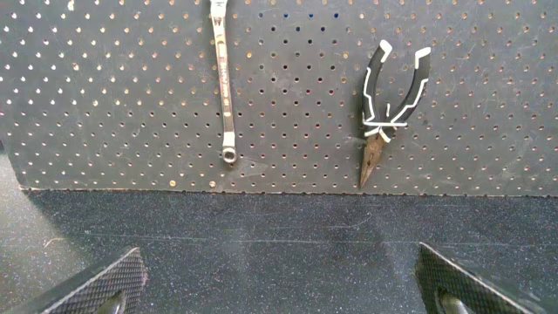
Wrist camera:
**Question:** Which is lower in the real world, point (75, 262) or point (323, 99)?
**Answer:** point (75, 262)

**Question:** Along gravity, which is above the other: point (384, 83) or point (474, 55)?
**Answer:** point (474, 55)

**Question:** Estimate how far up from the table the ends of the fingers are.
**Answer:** 6 inches

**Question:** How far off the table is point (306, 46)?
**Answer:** 7 inches

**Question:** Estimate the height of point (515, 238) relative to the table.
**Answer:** 0 inches

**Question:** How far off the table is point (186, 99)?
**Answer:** 5 inches

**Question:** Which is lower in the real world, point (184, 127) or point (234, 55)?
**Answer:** point (184, 127)

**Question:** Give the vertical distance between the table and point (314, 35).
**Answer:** 7 inches

